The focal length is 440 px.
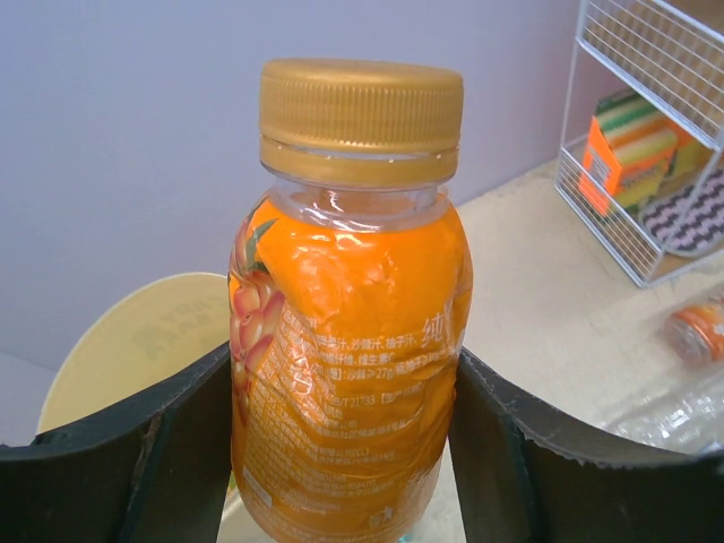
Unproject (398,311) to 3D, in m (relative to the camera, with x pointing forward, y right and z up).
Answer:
(0.088, 0.006, -0.007)

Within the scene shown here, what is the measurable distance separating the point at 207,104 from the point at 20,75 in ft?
0.475

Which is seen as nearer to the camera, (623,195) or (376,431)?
(376,431)

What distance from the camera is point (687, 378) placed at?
0.496m

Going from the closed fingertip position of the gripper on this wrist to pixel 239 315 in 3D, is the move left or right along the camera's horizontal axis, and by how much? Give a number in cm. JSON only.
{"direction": "left", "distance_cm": 2.2}

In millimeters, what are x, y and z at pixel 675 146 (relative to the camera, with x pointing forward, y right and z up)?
(508, 357, 150)

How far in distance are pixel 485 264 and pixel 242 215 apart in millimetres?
340

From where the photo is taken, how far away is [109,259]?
0.523 meters

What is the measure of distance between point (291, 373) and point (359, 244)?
1.22 inches

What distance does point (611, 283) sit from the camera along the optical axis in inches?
22.48

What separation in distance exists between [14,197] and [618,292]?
68.8 centimetres

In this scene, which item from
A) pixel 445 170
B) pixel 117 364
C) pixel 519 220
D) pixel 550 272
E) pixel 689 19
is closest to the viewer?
pixel 445 170

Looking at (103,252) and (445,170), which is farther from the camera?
(103,252)

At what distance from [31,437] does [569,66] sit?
0.828 meters

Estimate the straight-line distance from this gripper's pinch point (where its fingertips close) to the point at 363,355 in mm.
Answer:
61

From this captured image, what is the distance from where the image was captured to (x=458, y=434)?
118mm

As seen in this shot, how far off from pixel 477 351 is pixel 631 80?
0.342 m

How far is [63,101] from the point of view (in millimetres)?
379

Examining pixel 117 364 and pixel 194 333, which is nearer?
pixel 117 364

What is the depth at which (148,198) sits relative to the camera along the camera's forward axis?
0.481 metres

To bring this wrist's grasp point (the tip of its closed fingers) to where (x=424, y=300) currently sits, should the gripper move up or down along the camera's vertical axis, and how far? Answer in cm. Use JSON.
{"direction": "up", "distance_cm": 1.9}

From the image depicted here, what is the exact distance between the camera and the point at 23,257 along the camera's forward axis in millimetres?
477

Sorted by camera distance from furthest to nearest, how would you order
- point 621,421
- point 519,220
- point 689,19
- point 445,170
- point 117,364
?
point 519,220 → point 621,421 → point 117,364 → point 689,19 → point 445,170

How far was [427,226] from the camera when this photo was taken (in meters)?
0.094

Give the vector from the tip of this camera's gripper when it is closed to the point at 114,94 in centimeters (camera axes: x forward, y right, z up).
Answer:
(24.1, -21.9, 18.5)

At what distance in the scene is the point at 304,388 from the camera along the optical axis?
92 mm

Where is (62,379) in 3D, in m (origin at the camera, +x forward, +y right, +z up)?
(0.405, -0.285, -0.097)
